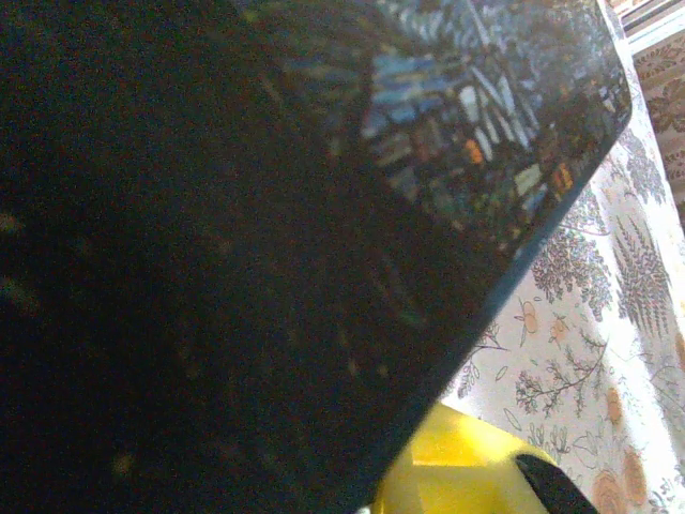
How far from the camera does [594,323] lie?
242 millimetres

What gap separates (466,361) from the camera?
0.511 ft

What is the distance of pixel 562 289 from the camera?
0.23 meters

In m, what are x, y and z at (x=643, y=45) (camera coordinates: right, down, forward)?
(0.388, -0.276, 0.538)

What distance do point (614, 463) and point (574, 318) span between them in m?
0.08

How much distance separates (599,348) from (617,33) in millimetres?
428

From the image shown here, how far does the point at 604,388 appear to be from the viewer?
9.04 inches

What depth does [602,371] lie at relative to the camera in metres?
0.23

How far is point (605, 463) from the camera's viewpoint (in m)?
0.21

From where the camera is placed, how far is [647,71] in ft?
1.77

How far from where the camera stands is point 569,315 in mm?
223

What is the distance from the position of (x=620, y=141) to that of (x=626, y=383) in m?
0.23

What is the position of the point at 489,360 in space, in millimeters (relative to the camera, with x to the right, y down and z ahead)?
(57, 41, 166)

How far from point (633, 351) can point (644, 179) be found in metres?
0.21

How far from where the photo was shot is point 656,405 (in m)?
0.28

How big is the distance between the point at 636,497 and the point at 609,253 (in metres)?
0.15

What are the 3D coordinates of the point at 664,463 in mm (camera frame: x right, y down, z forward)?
(200, 129, 260)

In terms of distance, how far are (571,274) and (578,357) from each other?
0.154 feet
